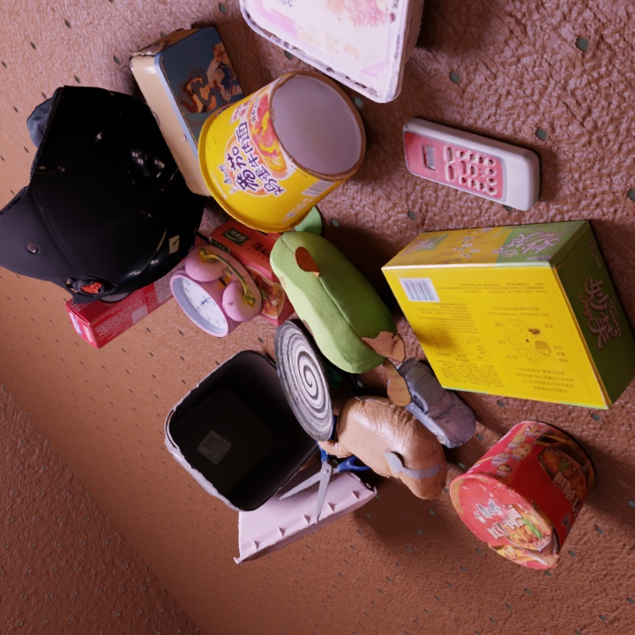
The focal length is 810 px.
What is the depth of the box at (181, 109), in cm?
87.1
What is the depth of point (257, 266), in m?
1.026
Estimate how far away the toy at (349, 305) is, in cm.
89.4
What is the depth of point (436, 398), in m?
0.942
